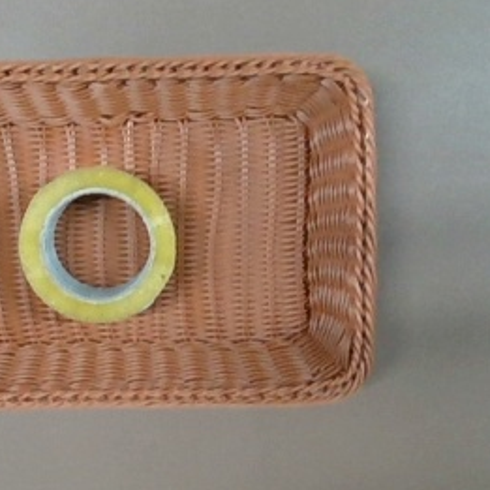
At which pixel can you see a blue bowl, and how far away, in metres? no blue bowl in this image
Not the length, the width: how wide is the tape (metres)? 0.113 metres
